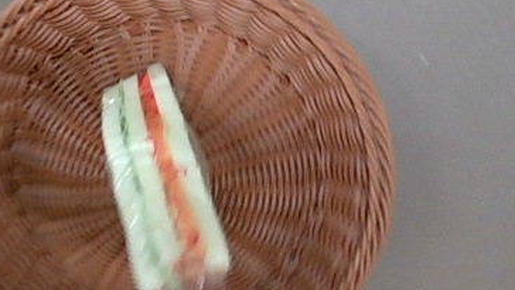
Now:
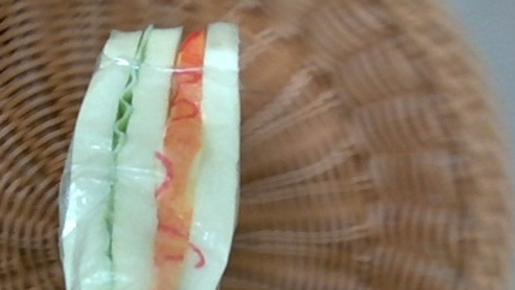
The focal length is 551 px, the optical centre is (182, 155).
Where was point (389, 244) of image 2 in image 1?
[322, 120]
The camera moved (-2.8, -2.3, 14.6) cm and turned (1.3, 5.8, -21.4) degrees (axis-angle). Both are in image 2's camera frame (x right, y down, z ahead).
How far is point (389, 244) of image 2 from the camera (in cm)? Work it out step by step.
Same point in image 1: (322, 120)
Lens distortion: small
With the camera's turn undone = (322, 120) rotated by (-1.3, -5.8, 21.4) degrees = (266, 175)
Parallax in x = 266 - 389 = -123 px
Pixels from centre = 266 - 182 = 84 px
Depth = (focal length * move right - pixels from centre * move ahead) / parallax = (551 * (-2.8) - 84 * 14.6) / (-123) = (-1542.8 - 1226.4) / (-123) = -2769.2 / (-123) = 22.5 cm
